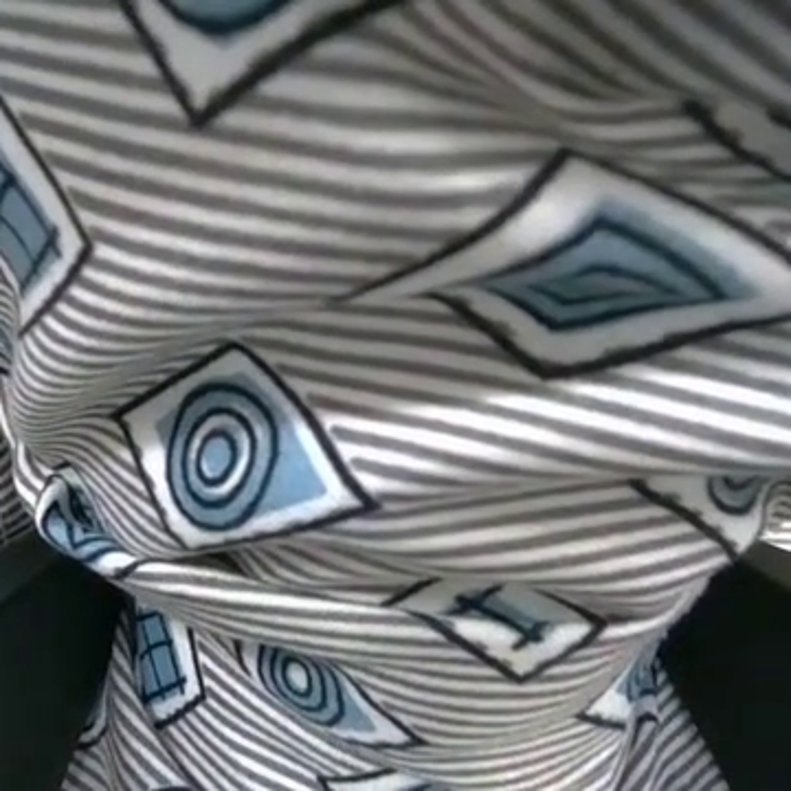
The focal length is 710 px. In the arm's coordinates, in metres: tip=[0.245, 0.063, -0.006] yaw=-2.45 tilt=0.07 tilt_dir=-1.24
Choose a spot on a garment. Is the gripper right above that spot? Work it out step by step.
Garment: pixel (403, 310)
Going straight down, the gripper lands at: (384, 526)
Error right in the picture ~ -0.004 m
Error up in the picture ~ 0.039 m
Picture right, in the arm's axes = (cos(yaw), sin(yaw)) = (cos(-2.45), sin(-2.45)) = (-0.770, -0.638)
Picture up, in the arm's axes = (-sin(yaw), cos(yaw)) = (0.638, -0.770)
Move = error right * picture right + error up * picture up = -0.004 * (-0.770, -0.638) + 0.039 * (0.638, -0.770) = (0.028, -0.027) m
New position = tip + move = (0.245, 0.063) + (0.028, -0.027) = (0.273, 0.036) m
Distance to move = sqrt(0.028**2 + (-0.027)**2) = 0.039 m
Lined up (within 0.02 m)? 0.039 >= 0.02, so no
